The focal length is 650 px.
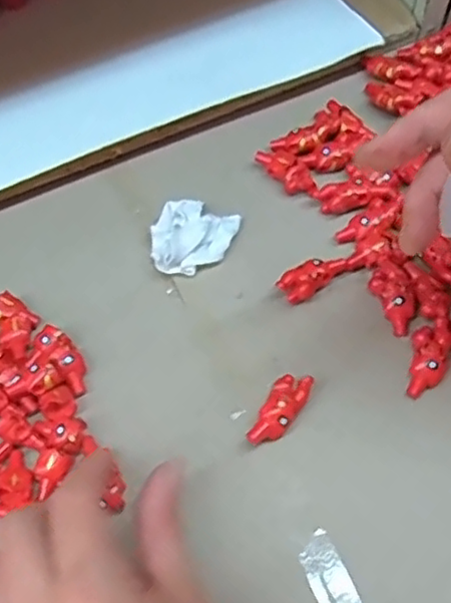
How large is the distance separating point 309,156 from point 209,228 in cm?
8.1

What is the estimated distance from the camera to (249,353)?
347 mm

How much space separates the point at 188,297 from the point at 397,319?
0.372 feet

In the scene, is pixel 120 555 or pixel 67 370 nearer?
pixel 120 555

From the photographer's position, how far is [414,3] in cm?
45.2

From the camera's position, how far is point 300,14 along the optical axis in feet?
1.557

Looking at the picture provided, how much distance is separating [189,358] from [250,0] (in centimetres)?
29.4

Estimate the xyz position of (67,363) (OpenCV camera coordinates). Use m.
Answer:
(-0.081, 0.032, 0.330)

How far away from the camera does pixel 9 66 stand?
0.465m

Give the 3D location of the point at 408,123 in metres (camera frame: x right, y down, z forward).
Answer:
(0.070, -0.068, 0.256)

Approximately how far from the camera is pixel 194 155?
41.3 cm

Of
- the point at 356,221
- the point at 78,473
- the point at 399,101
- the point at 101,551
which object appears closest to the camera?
the point at 101,551

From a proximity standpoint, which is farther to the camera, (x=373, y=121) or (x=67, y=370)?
(x=373, y=121)

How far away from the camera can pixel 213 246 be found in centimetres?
36.9

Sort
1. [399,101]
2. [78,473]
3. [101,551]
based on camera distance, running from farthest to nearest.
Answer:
1. [399,101]
2. [78,473]
3. [101,551]

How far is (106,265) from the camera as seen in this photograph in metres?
0.374

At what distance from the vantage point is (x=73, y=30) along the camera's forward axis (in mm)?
480

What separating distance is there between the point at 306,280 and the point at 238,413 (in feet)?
0.266

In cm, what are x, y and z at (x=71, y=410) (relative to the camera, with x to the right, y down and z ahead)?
(-7.7, 5.5, 32.2)

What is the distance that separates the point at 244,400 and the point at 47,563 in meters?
0.134

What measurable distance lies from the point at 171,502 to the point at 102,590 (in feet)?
0.189

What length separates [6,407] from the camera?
31.8cm
